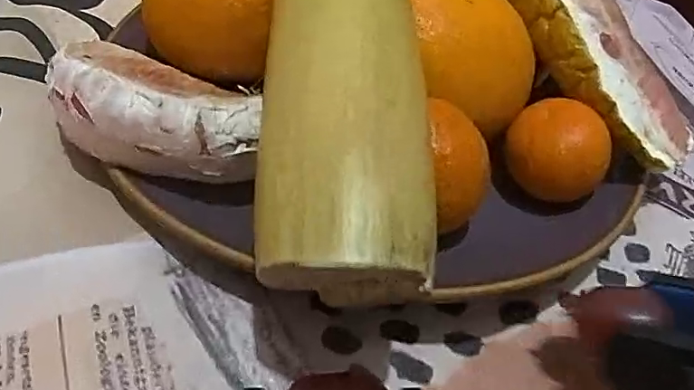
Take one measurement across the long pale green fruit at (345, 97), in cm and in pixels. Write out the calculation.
Physical size ~ 3.2 cm
Opposite edges: (263, 97), (425, 97)
Apparent size = 425 - 263 = 162 px
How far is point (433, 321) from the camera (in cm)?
14.7
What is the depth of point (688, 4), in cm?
165.7
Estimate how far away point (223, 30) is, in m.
0.15
